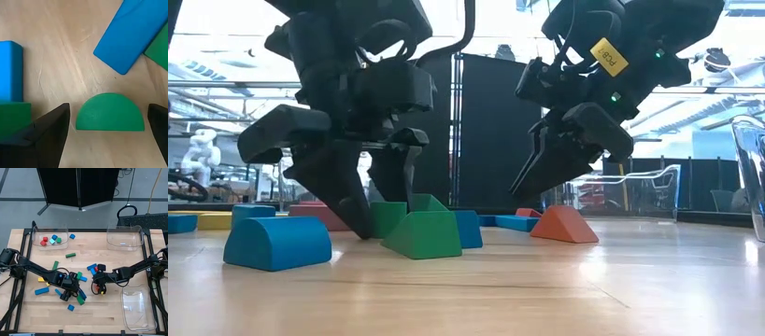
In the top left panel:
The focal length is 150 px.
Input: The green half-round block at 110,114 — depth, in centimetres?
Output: Approx. 8.9 cm
